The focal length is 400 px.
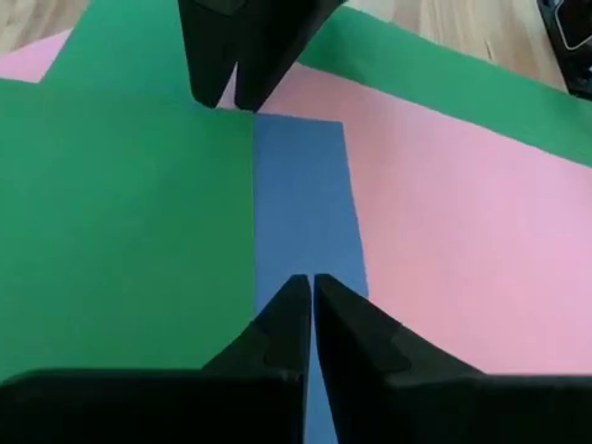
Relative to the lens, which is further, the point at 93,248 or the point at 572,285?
the point at 572,285

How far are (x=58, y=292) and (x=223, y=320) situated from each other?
5.9 centimetres

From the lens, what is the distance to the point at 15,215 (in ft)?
0.45

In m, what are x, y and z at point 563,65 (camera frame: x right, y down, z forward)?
(0.178, -0.104, 0.281)

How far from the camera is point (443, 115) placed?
9.20 inches

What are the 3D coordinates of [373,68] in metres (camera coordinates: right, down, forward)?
(0.043, -0.088, 0.232)

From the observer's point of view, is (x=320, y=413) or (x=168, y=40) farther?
(x=168, y=40)

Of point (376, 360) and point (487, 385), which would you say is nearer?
point (487, 385)

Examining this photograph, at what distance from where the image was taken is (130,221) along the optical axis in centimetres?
15.0

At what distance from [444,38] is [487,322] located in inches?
7.15

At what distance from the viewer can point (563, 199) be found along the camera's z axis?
0.768 feet

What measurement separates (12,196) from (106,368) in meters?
0.07

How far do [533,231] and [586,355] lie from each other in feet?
0.20

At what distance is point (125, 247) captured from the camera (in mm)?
145

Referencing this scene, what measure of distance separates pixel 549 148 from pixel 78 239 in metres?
0.26

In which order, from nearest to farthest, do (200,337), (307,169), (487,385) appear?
(487,385), (200,337), (307,169)

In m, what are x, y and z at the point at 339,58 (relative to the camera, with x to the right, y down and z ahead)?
(0.024, -0.092, 0.227)

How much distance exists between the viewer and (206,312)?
145 mm

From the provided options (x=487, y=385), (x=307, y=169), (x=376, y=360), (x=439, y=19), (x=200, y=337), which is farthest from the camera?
(x=439, y=19)

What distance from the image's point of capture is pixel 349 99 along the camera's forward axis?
0.22 meters

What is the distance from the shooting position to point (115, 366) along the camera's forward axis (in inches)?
5.14

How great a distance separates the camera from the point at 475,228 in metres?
0.21

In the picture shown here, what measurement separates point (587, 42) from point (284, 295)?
28.9 cm
